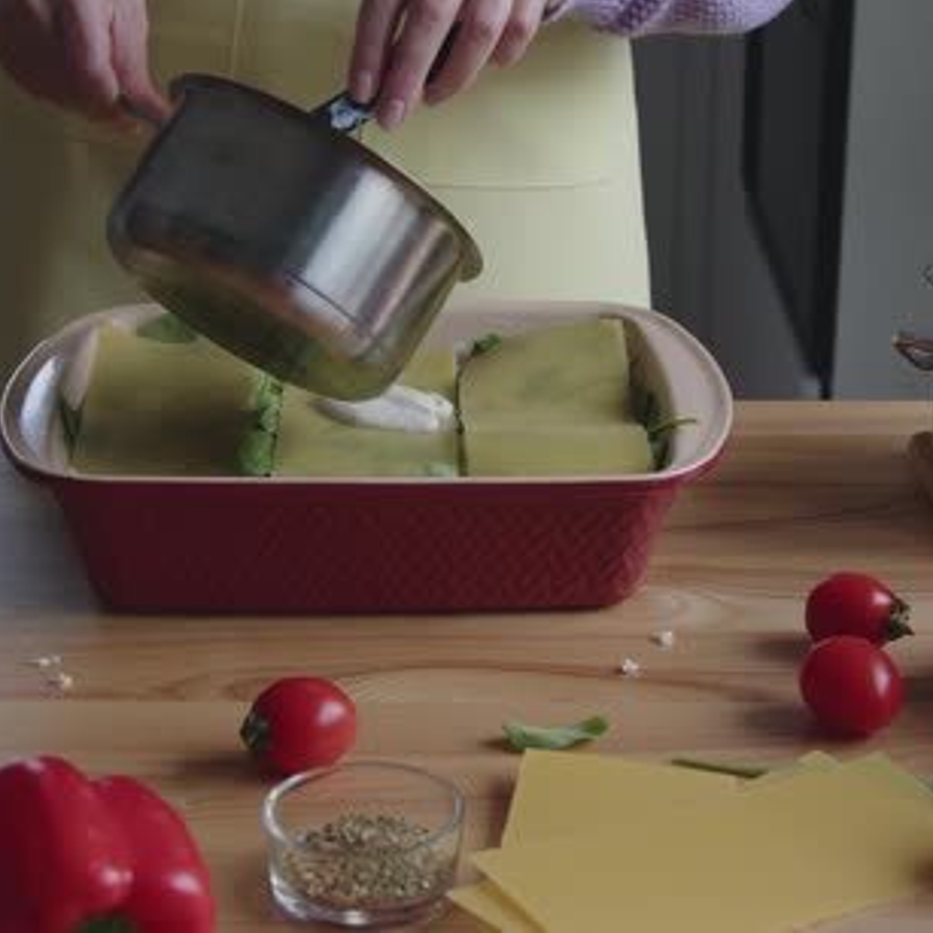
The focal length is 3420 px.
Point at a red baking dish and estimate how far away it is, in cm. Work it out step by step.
Position in the image: (369, 512)
Edges: (65, 512), (715, 457)
Size in pixels = √((715 - 65)² + (512 - 457)²) = 652 px
Real size ≈ 27.9 cm
Depth = focal length × real size / size in pixels = 3420 × 27.9 / 652 = 146.3 cm
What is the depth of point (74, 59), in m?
1.52
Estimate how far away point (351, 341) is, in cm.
135.6
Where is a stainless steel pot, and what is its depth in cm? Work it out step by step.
Position in the image: (287, 238)
Edges: (144, 156), (430, 323)
Size in pixels = √((430 - 144)² + (323 - 156)²) = 331 px
Real size ≈ 12.9 cm
Depth = focal length × real size / size in pixels = 3420 × 12.9 / 331 = 133.3 cm
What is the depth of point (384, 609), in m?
1.48
